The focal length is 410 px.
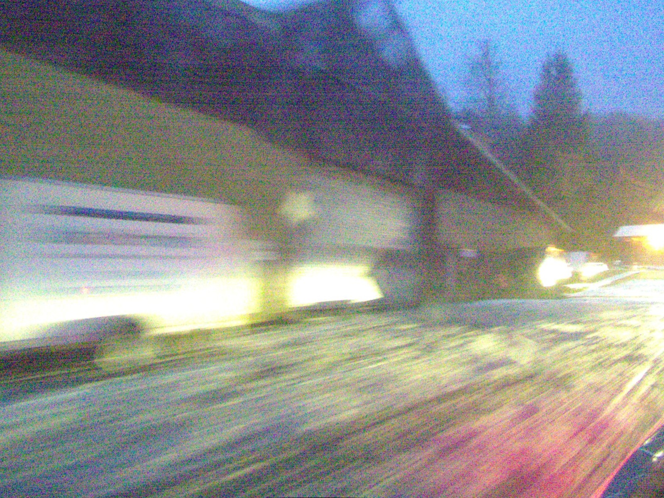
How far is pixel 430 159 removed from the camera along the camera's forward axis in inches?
576

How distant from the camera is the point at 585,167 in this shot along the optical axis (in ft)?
94.3

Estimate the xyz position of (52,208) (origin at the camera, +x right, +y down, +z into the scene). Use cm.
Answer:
(-332, -46, 479)

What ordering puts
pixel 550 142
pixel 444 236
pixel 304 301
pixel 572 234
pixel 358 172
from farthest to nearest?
pixel 550 142
pixel 572 234
pixel 444 236
pixel 358 172
pixel 304 301

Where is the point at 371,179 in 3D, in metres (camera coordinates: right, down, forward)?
(1.27, -2.14, 13.20)

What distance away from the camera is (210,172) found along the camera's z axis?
27.8 feet

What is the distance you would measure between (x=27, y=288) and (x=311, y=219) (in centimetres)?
736

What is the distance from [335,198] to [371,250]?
2.16 meters

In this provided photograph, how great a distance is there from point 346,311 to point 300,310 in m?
1.28

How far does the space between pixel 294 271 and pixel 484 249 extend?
34.6 ft

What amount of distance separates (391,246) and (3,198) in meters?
11.0

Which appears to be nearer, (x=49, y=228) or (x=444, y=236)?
(x=49, y=228)

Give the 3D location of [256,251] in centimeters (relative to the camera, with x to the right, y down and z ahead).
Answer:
(-172, 5, 931)

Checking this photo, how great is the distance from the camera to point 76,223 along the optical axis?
4.97 meters

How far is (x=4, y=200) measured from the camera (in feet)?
14.7

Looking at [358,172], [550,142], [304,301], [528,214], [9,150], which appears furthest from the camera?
[550,142]

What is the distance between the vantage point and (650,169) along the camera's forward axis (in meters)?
38.9

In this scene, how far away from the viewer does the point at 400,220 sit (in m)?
14.3

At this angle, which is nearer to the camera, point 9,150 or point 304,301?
point 9,150

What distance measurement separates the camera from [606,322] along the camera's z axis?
868cm

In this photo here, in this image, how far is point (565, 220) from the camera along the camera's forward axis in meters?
27.9

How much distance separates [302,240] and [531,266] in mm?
9996

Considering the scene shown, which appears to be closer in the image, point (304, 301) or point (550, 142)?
point (304, 301)
